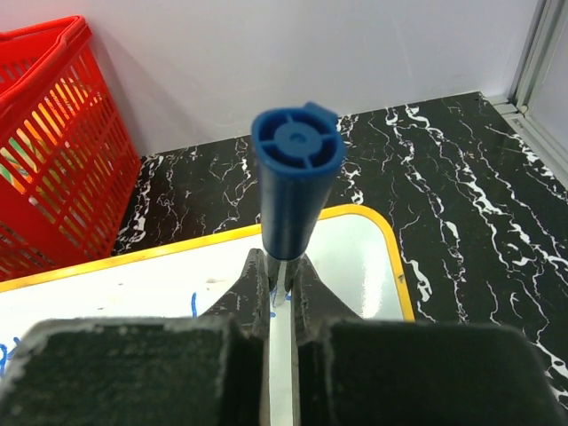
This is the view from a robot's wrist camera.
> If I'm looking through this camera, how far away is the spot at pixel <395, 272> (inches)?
7.5
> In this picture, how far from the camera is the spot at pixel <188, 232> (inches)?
19.5
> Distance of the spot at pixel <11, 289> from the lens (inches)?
7.8
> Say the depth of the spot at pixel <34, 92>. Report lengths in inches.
13.7
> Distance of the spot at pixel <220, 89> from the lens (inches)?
22.2
